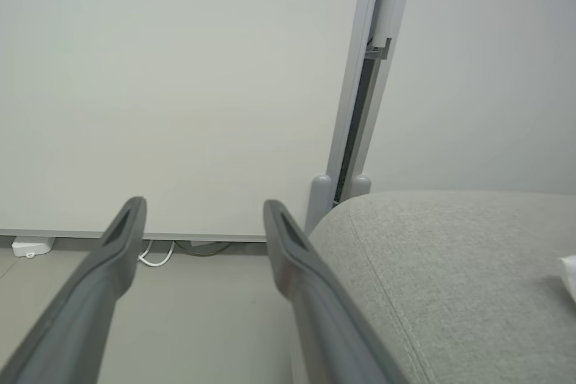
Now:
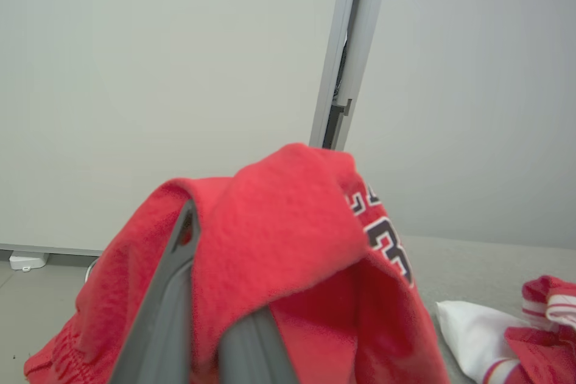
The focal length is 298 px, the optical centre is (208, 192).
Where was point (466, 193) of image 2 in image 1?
[521, 148]
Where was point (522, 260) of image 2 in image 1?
out of view
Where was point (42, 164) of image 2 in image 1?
[38, 137]
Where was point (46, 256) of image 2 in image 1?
[51, 241]
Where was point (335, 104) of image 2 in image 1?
[370, 45]
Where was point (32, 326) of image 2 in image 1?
[37, 315]
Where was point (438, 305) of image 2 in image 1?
[565, 262]
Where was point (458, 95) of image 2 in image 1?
[516, 28]
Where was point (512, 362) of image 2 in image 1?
out of view
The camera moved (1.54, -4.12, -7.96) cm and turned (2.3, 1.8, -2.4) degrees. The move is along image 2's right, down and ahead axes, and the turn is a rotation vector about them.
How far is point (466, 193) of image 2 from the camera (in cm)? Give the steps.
Match in image 1: (521, 148)
Lens distortion: too large to triangulate
Depth ~ 65.6 cm
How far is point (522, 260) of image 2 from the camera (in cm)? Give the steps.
Match in image 1: out of view, so can't triangulate
Depth ~ 37.2 cm
